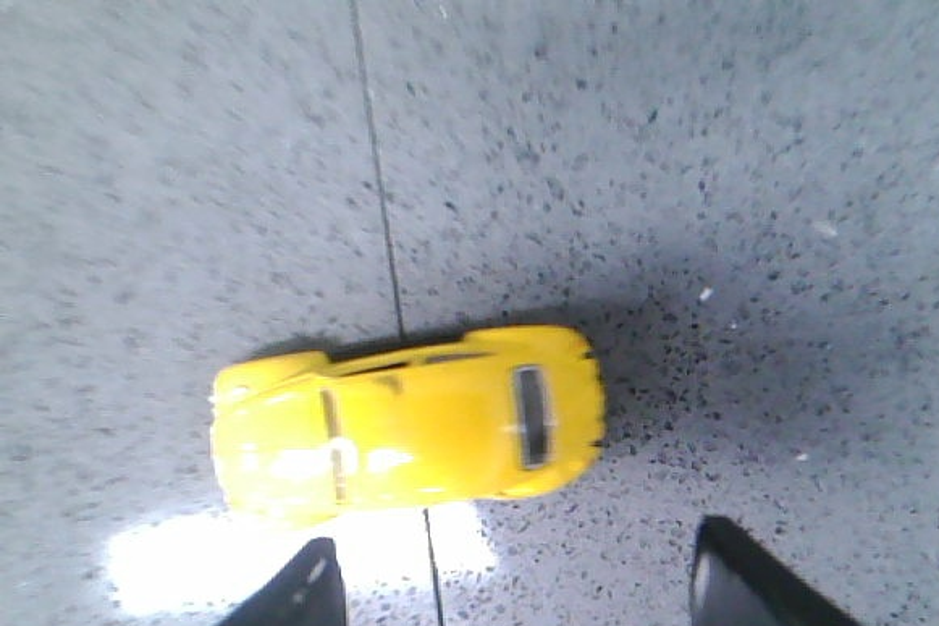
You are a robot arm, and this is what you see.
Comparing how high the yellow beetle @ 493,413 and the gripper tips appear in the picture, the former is higher.
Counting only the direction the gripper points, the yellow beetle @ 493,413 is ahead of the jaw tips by 8 cm.
